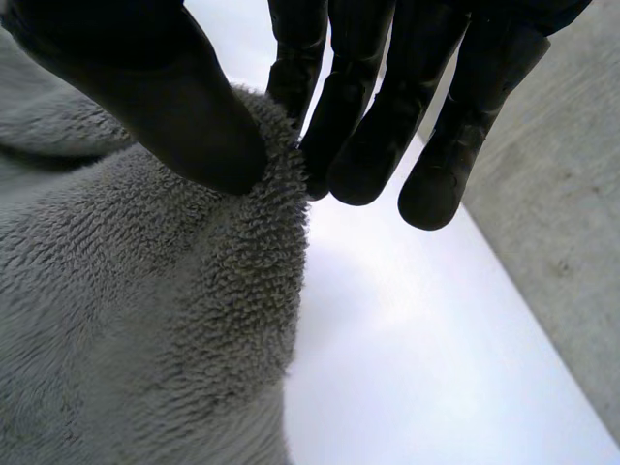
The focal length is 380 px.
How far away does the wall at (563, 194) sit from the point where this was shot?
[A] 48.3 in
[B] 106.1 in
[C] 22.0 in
C

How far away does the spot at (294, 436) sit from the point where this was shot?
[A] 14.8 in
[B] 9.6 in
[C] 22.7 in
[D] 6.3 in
A

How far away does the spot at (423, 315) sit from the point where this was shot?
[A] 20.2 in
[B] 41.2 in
A

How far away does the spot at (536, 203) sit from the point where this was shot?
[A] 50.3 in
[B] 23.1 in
B

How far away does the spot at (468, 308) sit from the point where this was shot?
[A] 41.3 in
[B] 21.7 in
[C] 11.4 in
B

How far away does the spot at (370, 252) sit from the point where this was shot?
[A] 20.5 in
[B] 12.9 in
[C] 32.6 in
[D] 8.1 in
A

